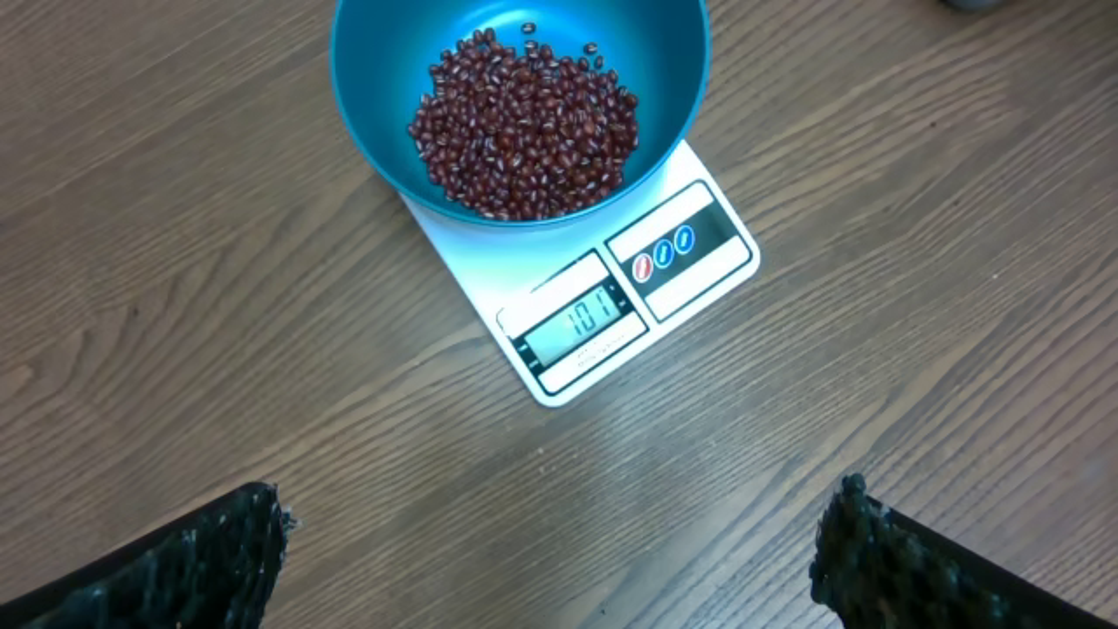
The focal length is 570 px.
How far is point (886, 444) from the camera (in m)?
0.321
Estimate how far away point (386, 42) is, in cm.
28.1
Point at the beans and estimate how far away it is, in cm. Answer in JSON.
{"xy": [523, 121], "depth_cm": 29.4}
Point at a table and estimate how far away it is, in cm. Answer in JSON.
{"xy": [262, 350], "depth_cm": 33.3}
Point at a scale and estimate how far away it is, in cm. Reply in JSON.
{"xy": [725, 245], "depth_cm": 32.0}
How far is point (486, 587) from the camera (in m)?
0.313
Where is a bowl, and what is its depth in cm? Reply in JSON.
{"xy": [372, 63], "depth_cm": 27.5}
